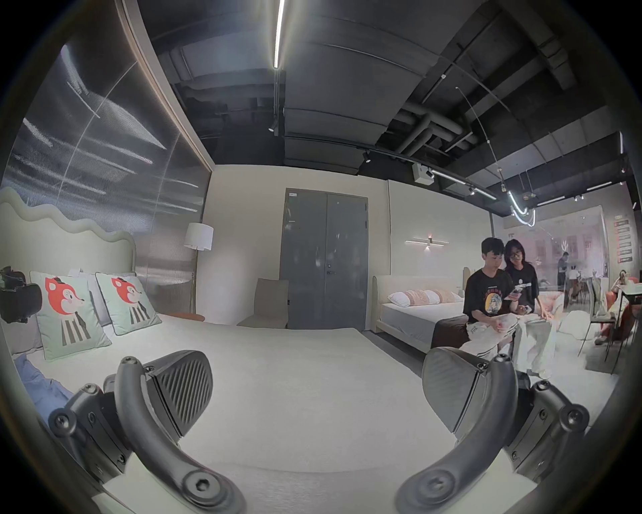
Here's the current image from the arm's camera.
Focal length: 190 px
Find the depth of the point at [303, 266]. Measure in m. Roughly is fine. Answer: 2.95 m
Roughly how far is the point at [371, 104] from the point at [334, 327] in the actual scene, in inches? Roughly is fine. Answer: 124 in
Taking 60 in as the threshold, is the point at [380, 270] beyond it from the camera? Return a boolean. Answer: True
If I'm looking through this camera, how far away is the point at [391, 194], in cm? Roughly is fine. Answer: 332 cm
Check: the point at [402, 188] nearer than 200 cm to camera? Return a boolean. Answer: False
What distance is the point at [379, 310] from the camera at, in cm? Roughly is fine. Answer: 286 cm
